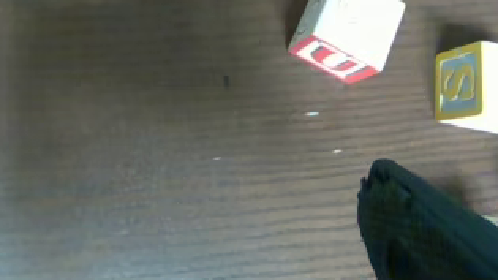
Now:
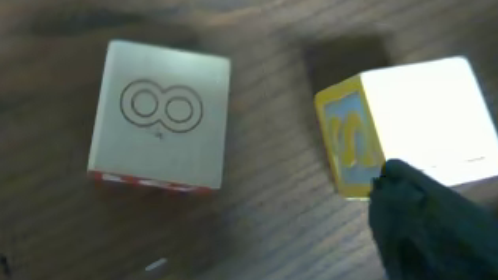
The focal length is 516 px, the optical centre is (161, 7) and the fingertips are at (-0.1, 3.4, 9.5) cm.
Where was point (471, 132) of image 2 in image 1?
out of view
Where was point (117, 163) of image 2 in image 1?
[328, 36]
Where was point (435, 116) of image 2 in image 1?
out of view
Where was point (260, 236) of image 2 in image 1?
[378, 122]
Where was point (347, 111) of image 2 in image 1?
[461, 64]
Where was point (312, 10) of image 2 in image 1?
[452, 2]
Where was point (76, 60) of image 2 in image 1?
out of view
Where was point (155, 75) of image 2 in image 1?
out of view
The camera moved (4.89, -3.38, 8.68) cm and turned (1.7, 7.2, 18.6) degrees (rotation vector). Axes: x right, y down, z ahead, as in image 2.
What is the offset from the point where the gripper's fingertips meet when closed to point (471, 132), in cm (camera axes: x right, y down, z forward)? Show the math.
In image 1: out of view, so can't triangulate
Depth by eye: about 12.4 cm
Right of the camera: about 7.6 cm
Down from the camera: about 3.0 cm
Offset = (right, down, depth) - fingertips = (7.6, 3.0, 12.4) - (-0.1, 3.4, 9.5) = (7.7, -0.4, 2.9) cm
If I closed now, would that point be between the fingertips? no
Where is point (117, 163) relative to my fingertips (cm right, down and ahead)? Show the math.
In image 1: (328, 36)
Lens distortion: small
Without the rotation = (328, 36) rotated by (-1.7, -7.2, -18.6) degrees = (263, 7)
Shift in y = 7 - 163 = -156 px
Pixels from centre = 7 - 7 = 0 px
Depth = (focal length * move down - pixels from centre * move ahead) / shift = (516 * (-3.38) - 0 * 8.68) / (-156) = (-1744.08 - 0) / (-156) = -1744.08 / (-156) = 11.2 cm
Right of the camera = (x - centre x) * depth / focal length = (117 - 161) * 11.2 / 516 = -1.0 cm
Down from the camera = (y - centre y) * depth / focal length = (163 - 7) * 11.2 / 516 = 3.4 cm
Offset = (right, down, depth) - fingertips = (-1.0, 3.4, 11.2) - (-0.1, 3.4, 9.5) = (-0.9, 0.0, 1.7) cm
If I closed now, would that point be between the fingertips? maybe
